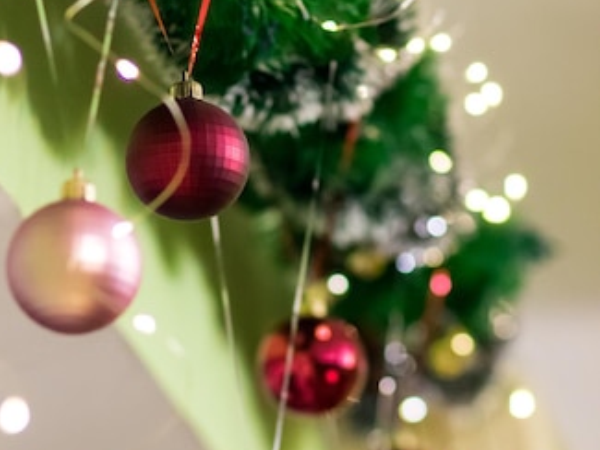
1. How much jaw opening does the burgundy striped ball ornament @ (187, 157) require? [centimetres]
5.9
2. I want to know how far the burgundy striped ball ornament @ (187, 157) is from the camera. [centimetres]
106.8
